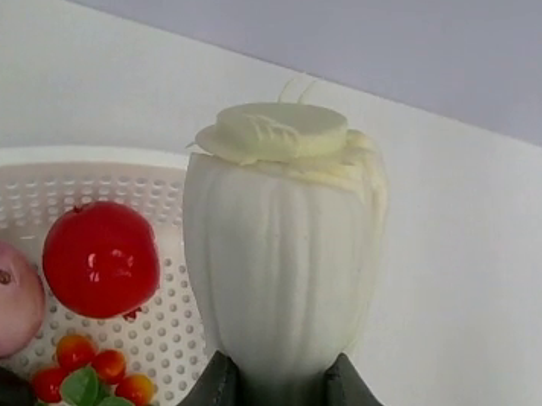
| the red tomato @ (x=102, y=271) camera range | 0.377 meters. |
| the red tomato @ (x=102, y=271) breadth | 0.072 meters. |
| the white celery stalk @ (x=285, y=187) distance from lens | 0.118 meters. |
